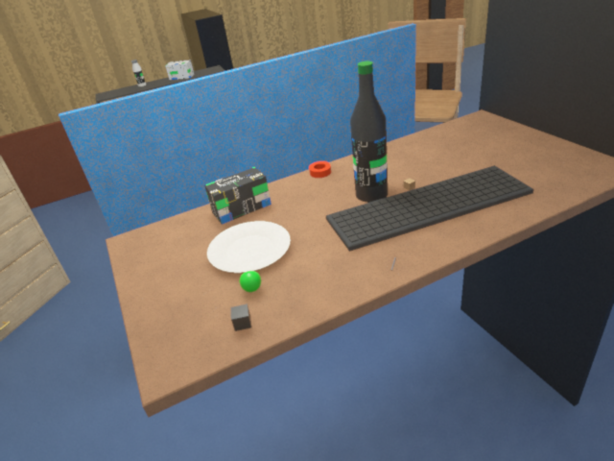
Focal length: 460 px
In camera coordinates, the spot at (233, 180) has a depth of 105.7 centimeters.
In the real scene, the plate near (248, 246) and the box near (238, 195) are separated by 14.1 centimeters, point to point.
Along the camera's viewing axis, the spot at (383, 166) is 100.9 centimeters out.
